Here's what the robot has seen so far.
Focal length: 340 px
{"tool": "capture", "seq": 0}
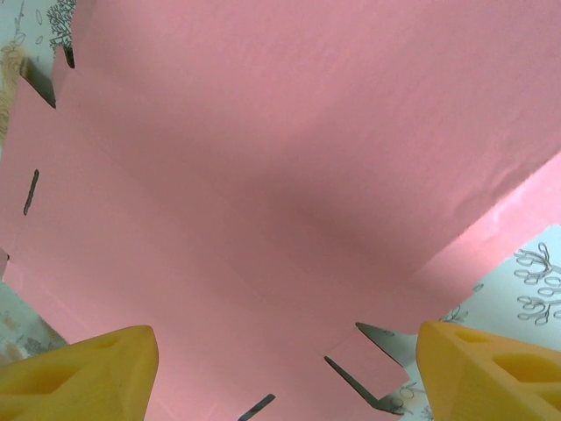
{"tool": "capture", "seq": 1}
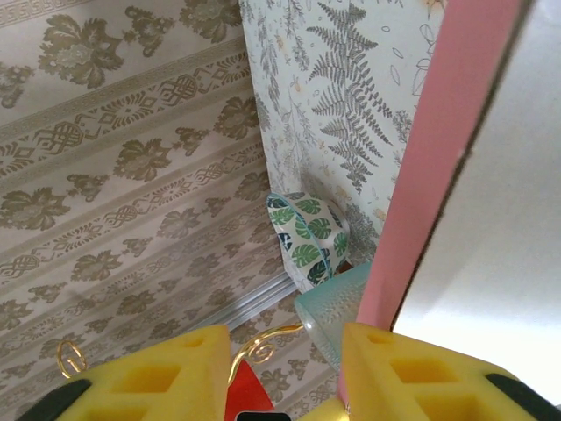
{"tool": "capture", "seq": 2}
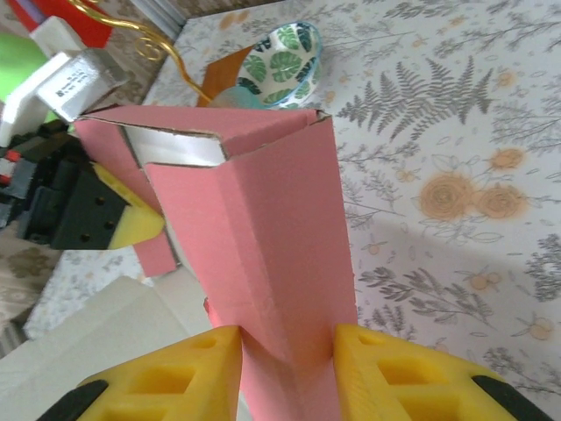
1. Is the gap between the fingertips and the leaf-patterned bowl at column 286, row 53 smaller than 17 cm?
Nope.
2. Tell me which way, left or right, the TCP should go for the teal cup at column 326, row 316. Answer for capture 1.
From what I can see, right.
